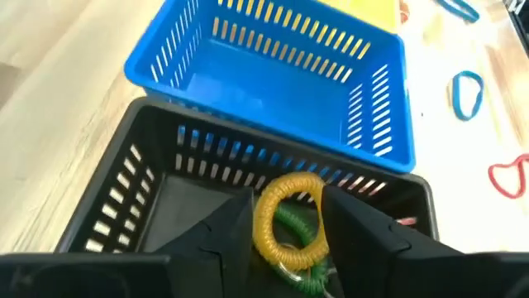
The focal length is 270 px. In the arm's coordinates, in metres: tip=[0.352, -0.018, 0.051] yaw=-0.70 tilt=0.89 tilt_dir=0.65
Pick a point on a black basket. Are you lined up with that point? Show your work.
Black basket: pixel (125, 177)
Going straight down, the gripper lands at: (271, 216)
Error right in the image: about -0.069 m
Error up in the image: about 0.010 m
Image right, in the arm's axes = (cos(yaw), sin(yaw)) = (cos(-0.70), sin(-0.70)) = (0.765, -0.644)
Image up, in the arm's axes = (-sin(yaw), cos(yaw)) = (0.644, 0.765)
Move = error right * image right + error up * image up = -0.069 * (0.765, -0.644) + 0.010 * (0.644, 0.765) = (-0.046, 0.052) m
Target = tip + move = (0.352, -0.018) + (-0.046, 0.052) = (0.306, 0.034) m
Length of the move = sqrt((-0.046)^2 + 0.052^2) = 0.069 m
Lined up (within 0.02 m)? 0.069 >= 0.02, so no
